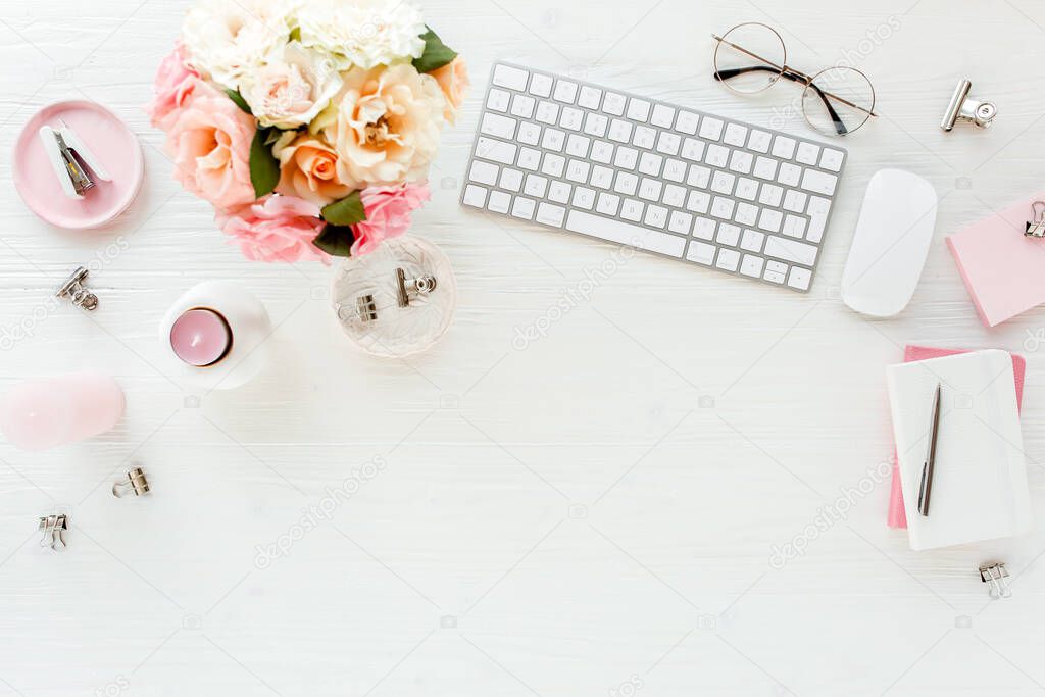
**Question:** Ignoring perspective, which is bigger, the white computer keyboard at x=652, y=176 or the pink notebook at x=926, y=354?
**Answer:** the white computer keyboard

**Question:** Range to the pink notebook at x=926, y=354 (inches)?
**Answer:** approximately 32.8 in

**Question:** Which would need a longer box to fit in, the silver pen at x=929, y=456 or the eyeglasses at x=768, y=63?
**Answer:** the eyeglasses

**Question:** Measure the width of the silver pen at x=929, y=456 from the image. Use inches.
**Answer:** approximately 0.3 in

**Question:** Guess the length of the white notebook at x=960, y=447. Use inches.
**Answer:** approximately 5.6 in

**Question:** Grasp planning: width of the pink ceramic dish at x=102, y=147 (inches)?
**Answer:** approximately 3.9 in

**Question:** Test: the white notebook at x=960, y=447 width greater than 5.3 in? Yes or no?
**Answer:** no

